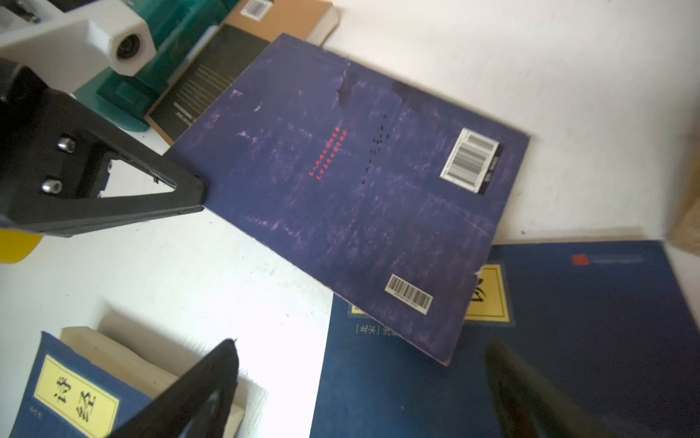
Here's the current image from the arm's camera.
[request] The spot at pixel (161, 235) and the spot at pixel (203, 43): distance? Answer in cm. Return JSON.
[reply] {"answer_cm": 22.8}
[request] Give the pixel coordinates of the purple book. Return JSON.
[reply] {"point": [359, 189]}
